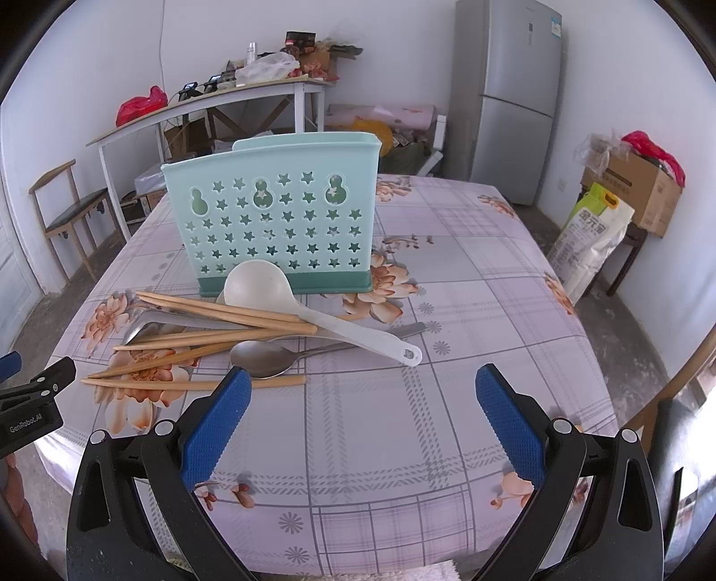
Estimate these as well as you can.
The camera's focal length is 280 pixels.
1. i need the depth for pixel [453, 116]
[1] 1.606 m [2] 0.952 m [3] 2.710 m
[1]
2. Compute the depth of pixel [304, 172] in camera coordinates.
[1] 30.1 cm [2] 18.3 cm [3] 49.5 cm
[2]
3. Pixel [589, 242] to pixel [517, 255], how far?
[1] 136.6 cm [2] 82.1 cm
[2]
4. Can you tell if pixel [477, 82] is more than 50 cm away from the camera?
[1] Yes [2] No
[1]
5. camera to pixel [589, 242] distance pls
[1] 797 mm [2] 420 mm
[1]
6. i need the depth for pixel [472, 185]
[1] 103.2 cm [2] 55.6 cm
[2]
